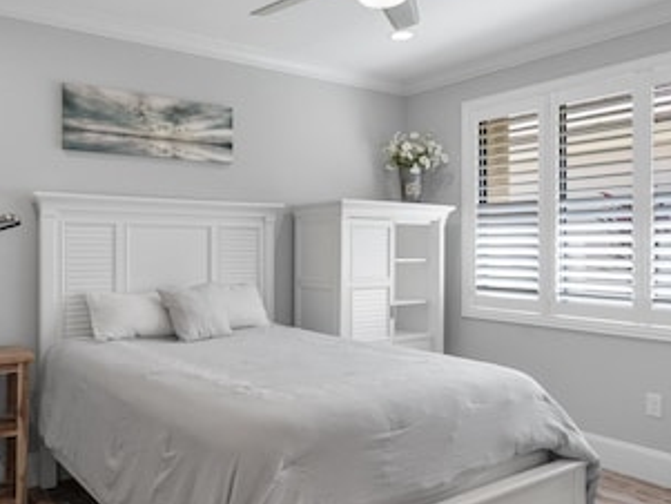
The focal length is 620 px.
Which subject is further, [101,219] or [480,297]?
[480,297]

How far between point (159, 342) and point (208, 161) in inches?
51.5

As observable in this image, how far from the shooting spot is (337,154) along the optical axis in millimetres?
4684

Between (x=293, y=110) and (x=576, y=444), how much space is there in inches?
112

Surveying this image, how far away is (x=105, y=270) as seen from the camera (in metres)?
3.39

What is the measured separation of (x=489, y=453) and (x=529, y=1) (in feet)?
8.04

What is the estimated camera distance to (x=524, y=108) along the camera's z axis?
14.1ft

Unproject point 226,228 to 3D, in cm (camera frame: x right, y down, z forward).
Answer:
(-73, -16, 395)

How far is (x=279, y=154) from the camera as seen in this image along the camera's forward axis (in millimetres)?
4333

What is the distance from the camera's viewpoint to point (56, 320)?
126 inches

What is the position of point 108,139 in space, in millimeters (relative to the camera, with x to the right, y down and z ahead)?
(-1344, -663, 3450)

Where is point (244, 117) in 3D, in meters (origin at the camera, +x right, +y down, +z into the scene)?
(-0.64, -0.92, 4.12)

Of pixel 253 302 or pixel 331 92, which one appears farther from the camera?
pixel 331 92

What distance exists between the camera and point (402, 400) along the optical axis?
6.69 feet

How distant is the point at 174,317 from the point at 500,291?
231cm

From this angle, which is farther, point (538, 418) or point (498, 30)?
point (498, 30)

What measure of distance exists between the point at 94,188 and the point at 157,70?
2.79 ft

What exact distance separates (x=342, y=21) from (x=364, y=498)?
8.90 ft

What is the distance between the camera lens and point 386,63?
4.53 meters

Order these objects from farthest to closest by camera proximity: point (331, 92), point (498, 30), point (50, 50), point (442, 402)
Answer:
point (331, 92), point (498, 30), point (50, 50), point (442, 402)

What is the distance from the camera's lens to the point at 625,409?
3.86 metres

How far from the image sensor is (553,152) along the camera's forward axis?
4148 millimetres

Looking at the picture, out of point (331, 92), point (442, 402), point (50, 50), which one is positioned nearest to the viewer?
point (442, 402)
